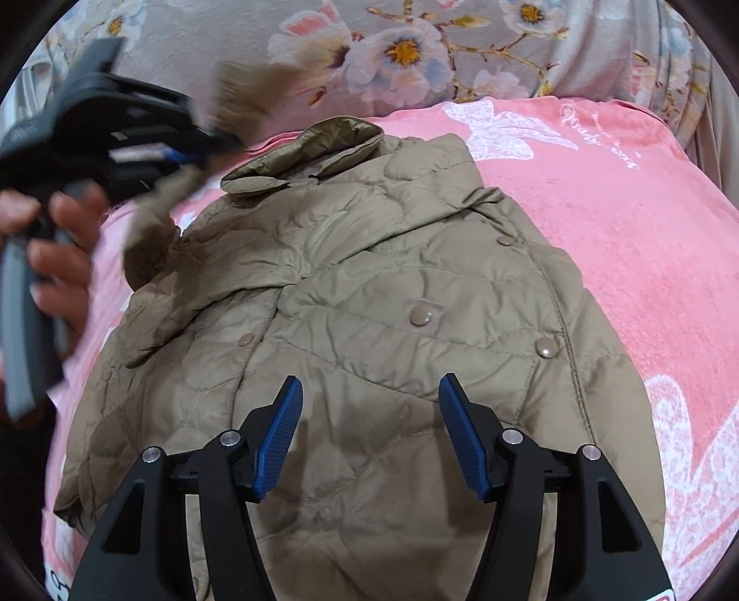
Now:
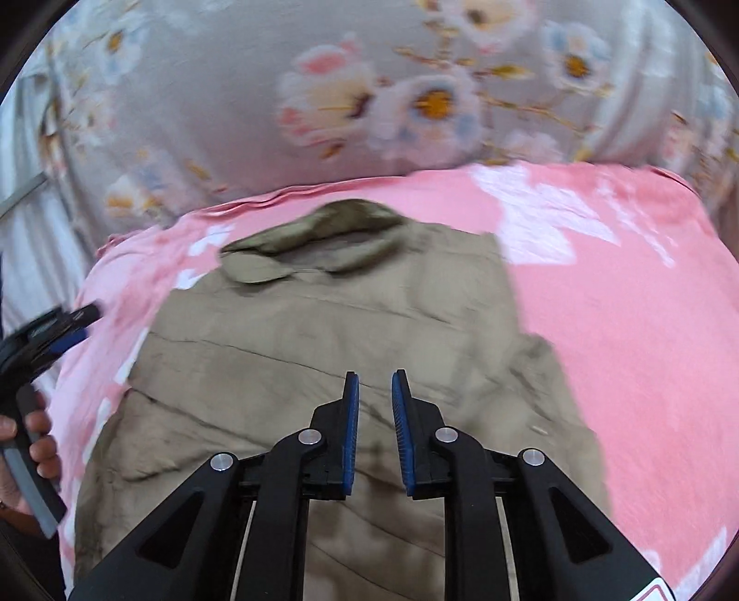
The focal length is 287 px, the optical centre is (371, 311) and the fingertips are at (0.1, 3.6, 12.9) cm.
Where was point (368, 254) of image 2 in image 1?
[352, 155]
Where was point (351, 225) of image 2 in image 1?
[336, 143]
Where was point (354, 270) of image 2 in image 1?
[340, 172]
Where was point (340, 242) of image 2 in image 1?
[327, 157]
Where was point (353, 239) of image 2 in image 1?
[338, 152]
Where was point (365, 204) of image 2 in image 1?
[347, 119]
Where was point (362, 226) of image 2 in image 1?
[346, 143]
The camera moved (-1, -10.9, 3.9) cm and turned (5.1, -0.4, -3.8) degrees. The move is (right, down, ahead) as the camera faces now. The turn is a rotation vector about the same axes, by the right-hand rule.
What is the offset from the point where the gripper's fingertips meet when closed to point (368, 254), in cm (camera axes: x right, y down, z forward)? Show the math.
In image 1: (352, 155)
Lens distortion: too large to triangulate
Estimated depth ≈ 31.3 cm
Right of the camera = (x - centre x) · depth / focal length = (368 - 371) · 31.3 / 287 = -0.3 cm
Down from the camera = (y - centre y) · depth / focal length = (254 - 311) · 31.3 / 287 = -6.2 cm
Offset = (right, down, depth) - fingertips = (-0.3, -6.2, 31.3) - (0.1, 3.6, 12.9) = (-0.4, -9.8, 18.4) cm
Between the fingers? no
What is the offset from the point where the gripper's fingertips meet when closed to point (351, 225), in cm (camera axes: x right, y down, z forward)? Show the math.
In image 1: (336, 143)
Lens distortion: too large to triangulate
Estimated depth ≈ 35.0 cm
Right of the camera ≈ -2.6 cm
Down from the camera ≈ -10.8 cm
Offset = (right, down, depth) - fingertips = (-2.6, -10.8, 35.0) - (0.1, 3.6, 12.9) = (-2.7, -14.4, 22.1) cm
Between the fingers? no
